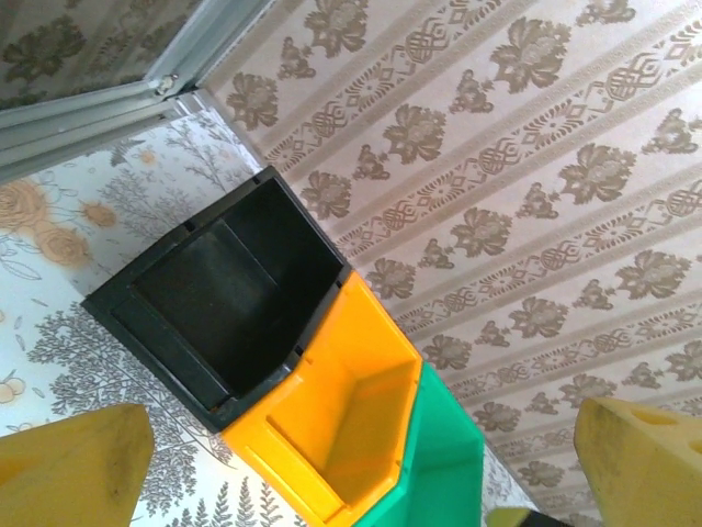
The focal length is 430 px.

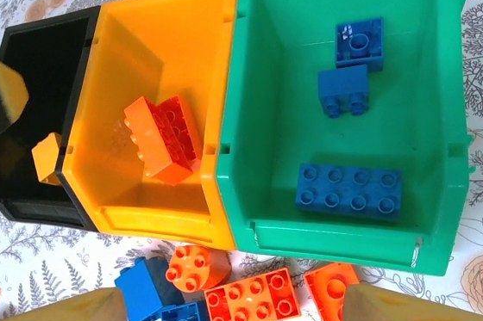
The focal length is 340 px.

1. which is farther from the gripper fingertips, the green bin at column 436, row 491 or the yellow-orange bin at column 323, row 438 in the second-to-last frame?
the green bin
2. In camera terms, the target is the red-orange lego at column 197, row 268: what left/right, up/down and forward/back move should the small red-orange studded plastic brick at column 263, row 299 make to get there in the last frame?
1.7 inches to the left, 0.8 inches up, 0.1 inches back
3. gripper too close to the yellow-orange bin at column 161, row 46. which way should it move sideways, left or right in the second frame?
right
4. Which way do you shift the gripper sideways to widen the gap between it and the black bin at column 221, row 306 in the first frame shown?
right
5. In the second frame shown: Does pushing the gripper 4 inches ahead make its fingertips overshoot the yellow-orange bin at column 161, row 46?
no
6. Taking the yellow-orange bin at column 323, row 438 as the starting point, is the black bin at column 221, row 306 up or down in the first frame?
up
